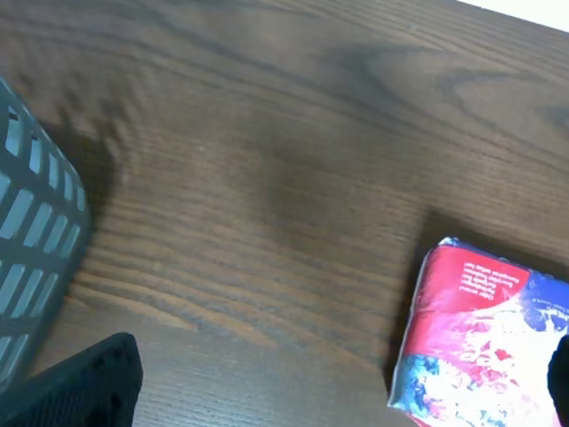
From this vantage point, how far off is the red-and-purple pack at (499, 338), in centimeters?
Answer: I'd estimate 26.0 centimeters.
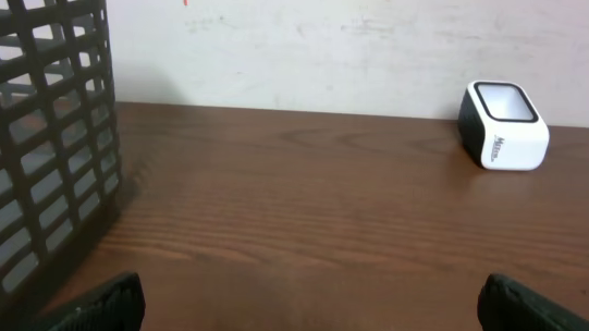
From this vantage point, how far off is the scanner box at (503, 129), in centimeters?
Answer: I'd estimate 44.3 centimeters.
